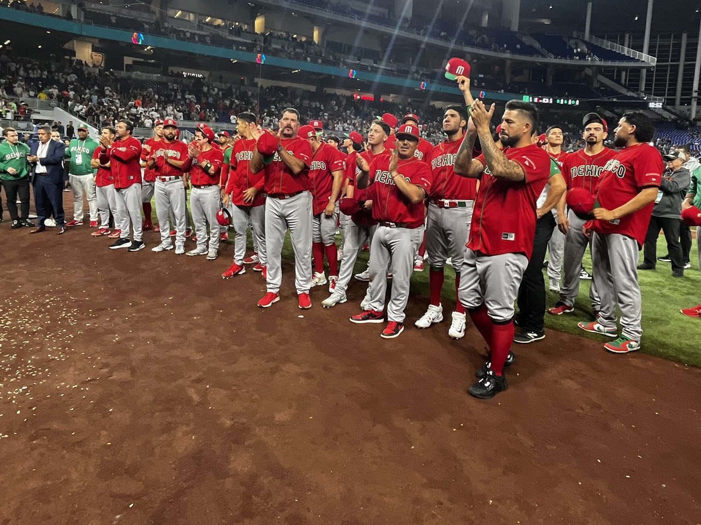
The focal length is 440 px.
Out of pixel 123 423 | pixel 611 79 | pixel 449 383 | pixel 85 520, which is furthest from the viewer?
pixel 611 79

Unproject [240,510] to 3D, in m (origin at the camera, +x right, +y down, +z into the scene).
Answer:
(-0.56, 1.24, 2.46)

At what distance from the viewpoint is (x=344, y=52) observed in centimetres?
3801

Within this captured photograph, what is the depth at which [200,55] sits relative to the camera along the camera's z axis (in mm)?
28359

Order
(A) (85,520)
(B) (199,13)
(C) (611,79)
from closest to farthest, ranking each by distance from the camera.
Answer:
(A) (85,520) → (B) (199,13) → (C) (611,79)

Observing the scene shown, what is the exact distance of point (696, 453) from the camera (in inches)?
117

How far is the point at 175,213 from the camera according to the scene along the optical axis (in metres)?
7.12

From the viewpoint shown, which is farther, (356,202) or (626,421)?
(356,202)

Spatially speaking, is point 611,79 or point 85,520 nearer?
point 85,520

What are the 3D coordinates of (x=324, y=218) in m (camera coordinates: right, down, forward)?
(-0.34, -0.62, 5.70)

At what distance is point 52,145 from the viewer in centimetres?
819

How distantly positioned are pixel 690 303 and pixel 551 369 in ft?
10.6

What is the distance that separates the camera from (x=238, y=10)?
109ft

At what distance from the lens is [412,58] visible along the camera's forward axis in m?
42.8

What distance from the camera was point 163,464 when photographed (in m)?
2.76

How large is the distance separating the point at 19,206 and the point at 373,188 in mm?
8324

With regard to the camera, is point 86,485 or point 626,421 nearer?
point 86,485

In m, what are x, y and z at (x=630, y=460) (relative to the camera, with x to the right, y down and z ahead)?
(1.71, 1.17, 2.90)

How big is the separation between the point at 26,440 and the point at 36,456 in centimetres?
21

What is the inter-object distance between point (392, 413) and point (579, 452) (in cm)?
119

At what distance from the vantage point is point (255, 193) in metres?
5.27

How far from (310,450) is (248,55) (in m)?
31.5

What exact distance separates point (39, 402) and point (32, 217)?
345 inches
